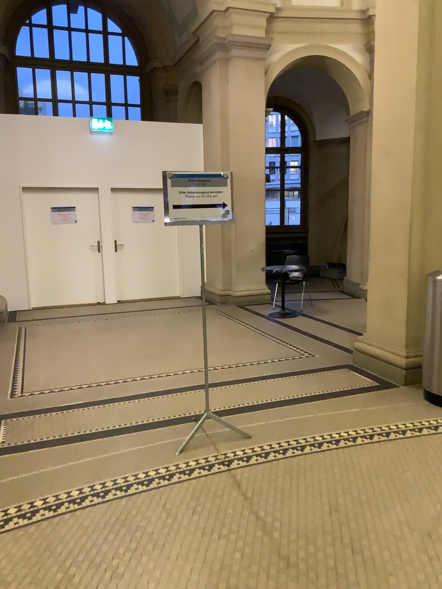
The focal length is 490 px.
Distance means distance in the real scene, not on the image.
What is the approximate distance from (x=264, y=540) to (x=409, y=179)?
10.1 feet

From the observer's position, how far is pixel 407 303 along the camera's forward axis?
13.8 feet

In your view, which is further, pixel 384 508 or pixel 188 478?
pixel 188 478

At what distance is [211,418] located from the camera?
3535 millimetres

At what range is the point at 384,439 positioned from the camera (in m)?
3.16

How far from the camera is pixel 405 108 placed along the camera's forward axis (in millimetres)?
4012

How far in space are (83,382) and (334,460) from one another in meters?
2.40

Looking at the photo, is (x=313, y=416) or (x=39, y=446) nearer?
(x=39, y=446)

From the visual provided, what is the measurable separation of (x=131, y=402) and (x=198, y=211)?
5.59 feet

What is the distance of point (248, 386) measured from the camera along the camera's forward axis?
13.7ft

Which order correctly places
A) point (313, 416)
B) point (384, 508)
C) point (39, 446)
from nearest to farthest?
point (384, 508), point (39, 446), point (313, 416)

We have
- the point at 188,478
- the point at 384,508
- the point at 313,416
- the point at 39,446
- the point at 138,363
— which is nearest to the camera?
the point at 384,508

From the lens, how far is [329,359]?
15.9ft

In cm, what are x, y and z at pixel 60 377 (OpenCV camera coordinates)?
(-147, 82, 449)

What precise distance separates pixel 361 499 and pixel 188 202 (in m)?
1.94

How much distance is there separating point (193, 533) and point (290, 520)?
1.54 ft

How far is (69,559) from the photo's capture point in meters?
2.10

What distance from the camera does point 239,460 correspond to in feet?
9.62

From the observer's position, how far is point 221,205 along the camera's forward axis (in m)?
3.12

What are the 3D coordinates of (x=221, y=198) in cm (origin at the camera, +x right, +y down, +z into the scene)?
(1, -57, 311)

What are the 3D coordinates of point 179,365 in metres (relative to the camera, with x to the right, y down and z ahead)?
(-0.40, 0.76, 4.79)

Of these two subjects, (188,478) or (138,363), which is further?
(138,363)

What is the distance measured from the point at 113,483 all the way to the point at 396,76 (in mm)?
3803
